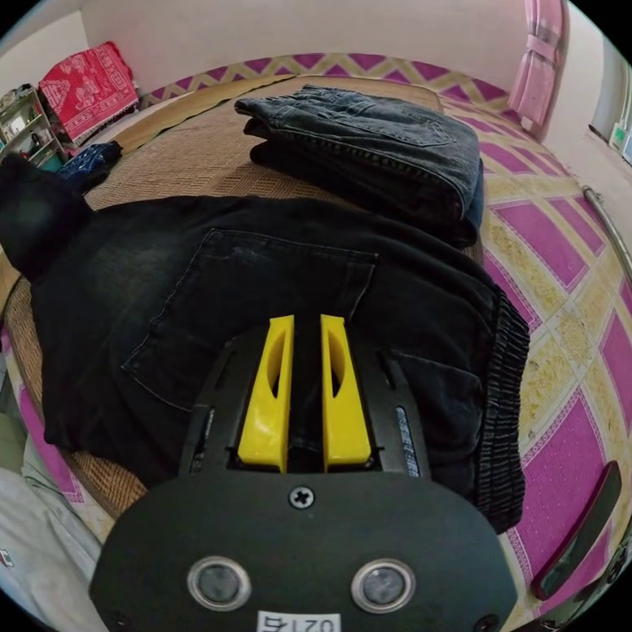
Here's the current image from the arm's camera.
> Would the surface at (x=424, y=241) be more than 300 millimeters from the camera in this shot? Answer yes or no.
No
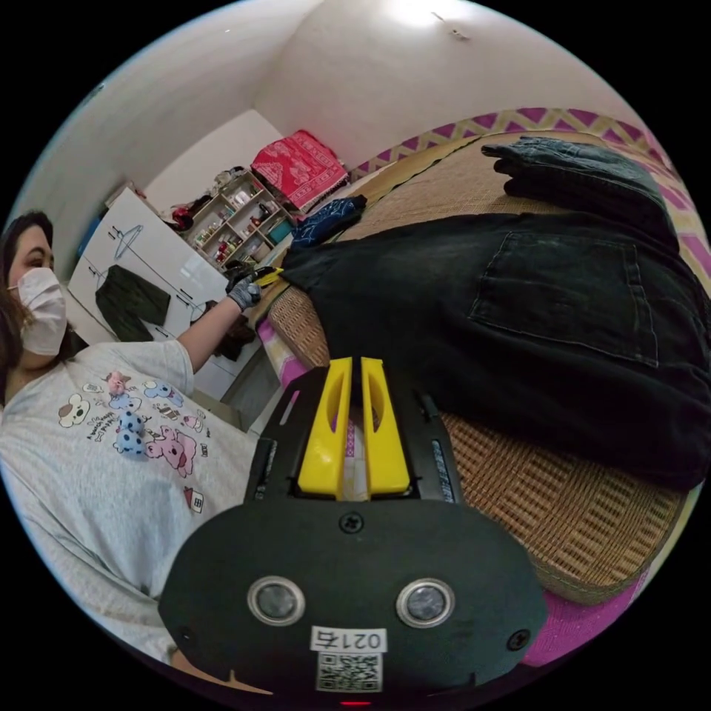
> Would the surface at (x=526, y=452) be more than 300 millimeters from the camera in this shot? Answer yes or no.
No
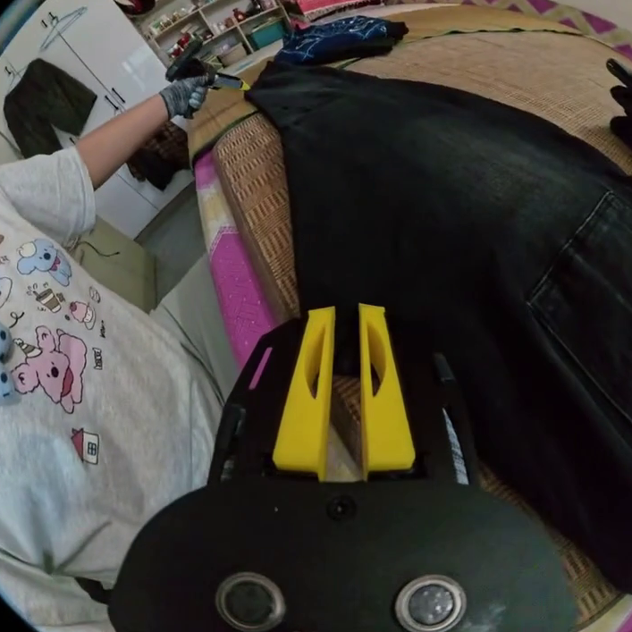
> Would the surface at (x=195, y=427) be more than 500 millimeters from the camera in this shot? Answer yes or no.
No
